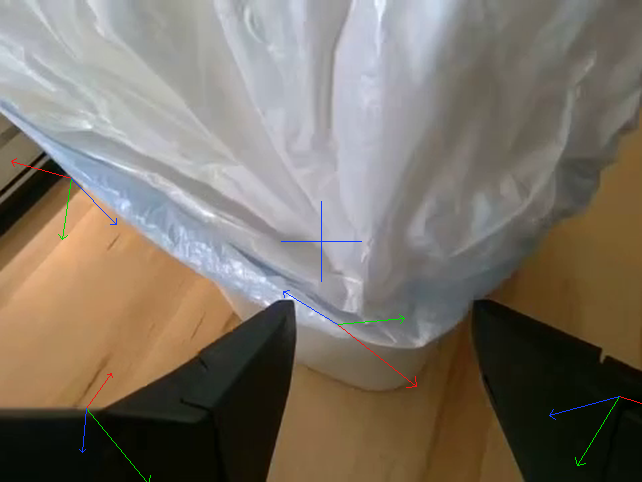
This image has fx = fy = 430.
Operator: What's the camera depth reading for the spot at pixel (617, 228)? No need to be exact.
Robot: 311mm
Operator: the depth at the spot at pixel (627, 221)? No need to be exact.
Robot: 313mm
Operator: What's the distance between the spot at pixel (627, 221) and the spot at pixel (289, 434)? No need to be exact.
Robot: 287mm
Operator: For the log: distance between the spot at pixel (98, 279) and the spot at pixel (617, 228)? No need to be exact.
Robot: 393mm
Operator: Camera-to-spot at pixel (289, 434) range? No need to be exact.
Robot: 250mm
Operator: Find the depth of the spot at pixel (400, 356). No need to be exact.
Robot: 226mm
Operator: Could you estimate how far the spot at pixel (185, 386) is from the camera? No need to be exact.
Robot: 64mm
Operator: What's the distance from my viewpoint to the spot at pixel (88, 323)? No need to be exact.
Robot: 314mm
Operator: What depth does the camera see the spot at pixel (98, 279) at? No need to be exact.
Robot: 337mm
